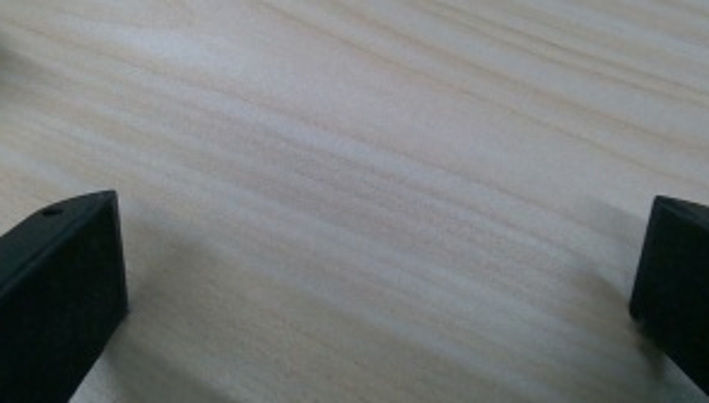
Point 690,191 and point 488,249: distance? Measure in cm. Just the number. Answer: 4.6
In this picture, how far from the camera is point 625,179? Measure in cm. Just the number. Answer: 11.2
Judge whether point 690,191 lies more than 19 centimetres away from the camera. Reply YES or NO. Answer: NO.
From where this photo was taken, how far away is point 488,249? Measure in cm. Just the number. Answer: 10.5
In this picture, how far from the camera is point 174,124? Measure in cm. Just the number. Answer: 11.2
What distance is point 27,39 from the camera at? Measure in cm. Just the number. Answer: 12.0
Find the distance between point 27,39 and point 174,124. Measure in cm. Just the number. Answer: 4.6
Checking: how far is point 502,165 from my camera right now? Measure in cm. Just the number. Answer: 11.2
